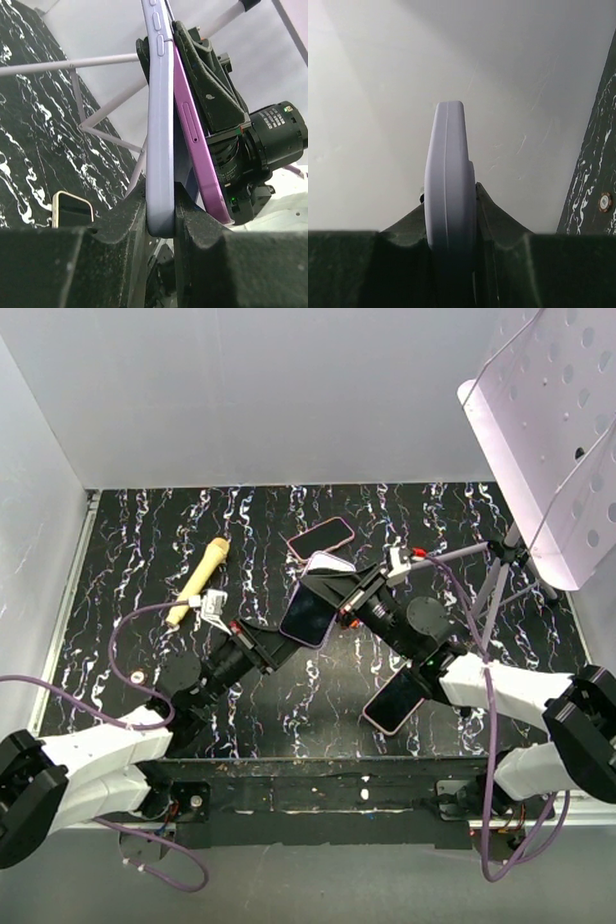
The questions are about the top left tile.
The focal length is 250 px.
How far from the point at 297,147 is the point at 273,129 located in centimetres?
3.2

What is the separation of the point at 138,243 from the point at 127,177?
0.58 m

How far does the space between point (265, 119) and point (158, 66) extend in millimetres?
178

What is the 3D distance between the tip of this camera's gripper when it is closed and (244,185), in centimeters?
16.6

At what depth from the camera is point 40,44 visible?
0.66 m

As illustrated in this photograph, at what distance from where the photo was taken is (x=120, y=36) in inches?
28.81

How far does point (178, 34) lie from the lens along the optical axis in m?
0.12

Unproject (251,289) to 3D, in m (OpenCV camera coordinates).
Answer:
(0.012, 0.016, 0.029)

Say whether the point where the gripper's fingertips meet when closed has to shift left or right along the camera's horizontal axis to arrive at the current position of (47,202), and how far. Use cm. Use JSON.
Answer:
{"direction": "left", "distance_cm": 16.7}

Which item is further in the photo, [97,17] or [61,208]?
[97,17]

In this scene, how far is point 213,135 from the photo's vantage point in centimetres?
17.1

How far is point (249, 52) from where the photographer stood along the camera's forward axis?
2.097ft

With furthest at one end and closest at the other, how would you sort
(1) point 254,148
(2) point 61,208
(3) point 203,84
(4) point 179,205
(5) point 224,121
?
(2) point 61,208 → (1) point 254,148 → (5) point 224,121 → (3) point 203,84 → (4) point 179,205

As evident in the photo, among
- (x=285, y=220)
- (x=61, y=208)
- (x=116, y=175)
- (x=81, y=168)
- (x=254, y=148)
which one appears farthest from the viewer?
(x=116, y=175)

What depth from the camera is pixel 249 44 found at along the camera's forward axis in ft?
2.08

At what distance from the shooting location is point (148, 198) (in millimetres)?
104

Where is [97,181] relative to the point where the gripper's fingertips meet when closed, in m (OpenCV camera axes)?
(-0.121, 0.039, 0.382)

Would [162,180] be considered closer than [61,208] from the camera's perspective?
Yes

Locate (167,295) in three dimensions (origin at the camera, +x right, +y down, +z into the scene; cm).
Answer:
(2.8, 28.4, 49.7)

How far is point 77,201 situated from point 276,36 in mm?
604

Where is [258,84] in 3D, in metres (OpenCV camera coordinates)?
(0.275, -0.184, 0.651)

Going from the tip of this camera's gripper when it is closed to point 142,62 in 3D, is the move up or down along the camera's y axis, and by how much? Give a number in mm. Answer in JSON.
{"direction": "up", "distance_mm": 67}

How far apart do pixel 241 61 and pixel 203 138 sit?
621 mm

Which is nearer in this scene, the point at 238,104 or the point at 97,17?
the point at 238,104

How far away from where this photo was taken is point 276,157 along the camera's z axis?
9.95 inches

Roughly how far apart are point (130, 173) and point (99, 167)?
5.06 inches

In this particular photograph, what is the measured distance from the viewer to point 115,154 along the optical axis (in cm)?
67.3
